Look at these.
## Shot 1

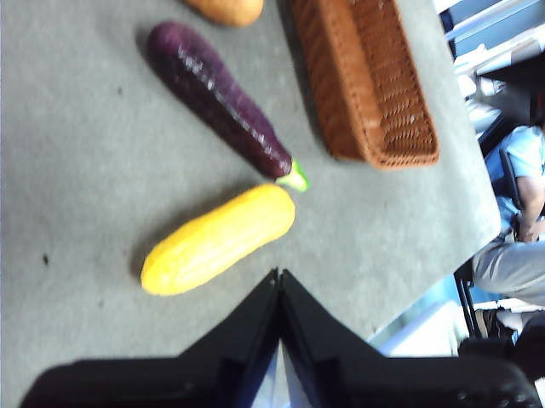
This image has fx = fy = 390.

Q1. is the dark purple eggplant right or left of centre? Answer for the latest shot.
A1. left

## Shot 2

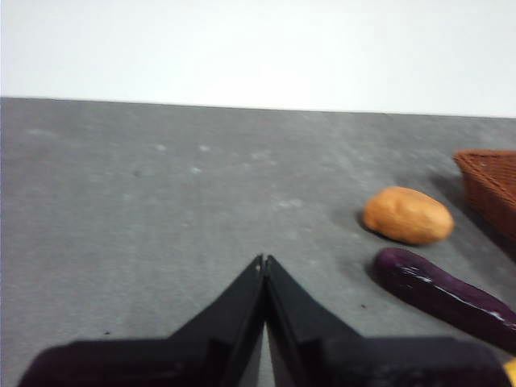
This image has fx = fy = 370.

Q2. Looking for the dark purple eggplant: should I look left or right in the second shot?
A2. right

